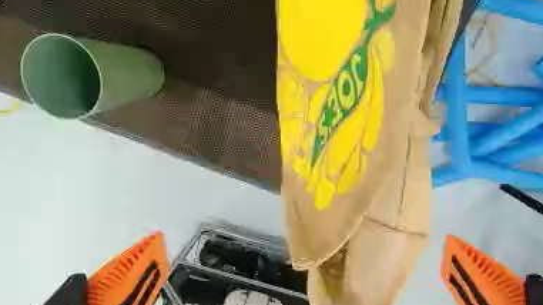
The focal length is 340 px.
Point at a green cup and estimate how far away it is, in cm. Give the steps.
Position in the image: (74, 77)
Opposite edges: (84, 116), (97, 41)
Size in pixels = sqrt((97 - 84)**2 + (116 - 41)**2) = 76 px
True size ~ 8.9 cm
Distance = focal length * true size / size in pixels = 340 * 8.9 / 76 = 39.8 cm
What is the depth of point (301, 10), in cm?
39.2
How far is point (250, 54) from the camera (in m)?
0.495
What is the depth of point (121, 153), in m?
1.214
